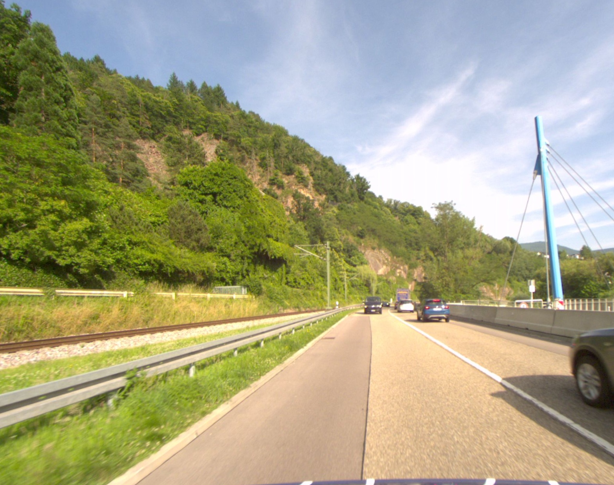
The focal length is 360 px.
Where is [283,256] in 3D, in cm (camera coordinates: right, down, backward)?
(-293, 216, -5241)

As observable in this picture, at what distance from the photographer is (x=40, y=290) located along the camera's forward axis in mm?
21814

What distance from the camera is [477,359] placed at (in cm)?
855

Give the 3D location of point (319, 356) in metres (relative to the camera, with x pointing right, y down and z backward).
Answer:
(0.40, 3.37, -10.28)

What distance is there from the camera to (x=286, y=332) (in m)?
13.0

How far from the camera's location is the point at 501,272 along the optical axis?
41.0 meters

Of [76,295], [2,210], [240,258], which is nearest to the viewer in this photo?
[76,295]

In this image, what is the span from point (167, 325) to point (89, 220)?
28.3 feet

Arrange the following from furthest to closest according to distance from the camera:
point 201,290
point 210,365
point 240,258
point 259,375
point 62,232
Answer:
1. point 240,258
2. point 201,290
3. point 62,232
4. point 210,365
5. point 259,375

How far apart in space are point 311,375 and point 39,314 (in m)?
14.3

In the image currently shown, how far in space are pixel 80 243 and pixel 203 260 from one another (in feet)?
40.6

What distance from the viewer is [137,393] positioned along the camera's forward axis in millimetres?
5051

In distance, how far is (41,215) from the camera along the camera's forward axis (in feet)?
72.9

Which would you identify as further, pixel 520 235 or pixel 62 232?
pixel 520 235

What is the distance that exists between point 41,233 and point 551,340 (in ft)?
78.6

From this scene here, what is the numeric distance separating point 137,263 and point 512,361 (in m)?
25.7

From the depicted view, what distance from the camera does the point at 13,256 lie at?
68.3ft

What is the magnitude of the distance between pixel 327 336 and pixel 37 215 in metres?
16.7

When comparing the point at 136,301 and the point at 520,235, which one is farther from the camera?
the point at 520,235

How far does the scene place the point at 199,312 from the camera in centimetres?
2632

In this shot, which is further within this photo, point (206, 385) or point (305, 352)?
point (305, 352)

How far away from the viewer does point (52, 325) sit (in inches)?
662

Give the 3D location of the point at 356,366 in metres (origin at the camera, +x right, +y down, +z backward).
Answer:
(1.23, 3.03, -8.29)
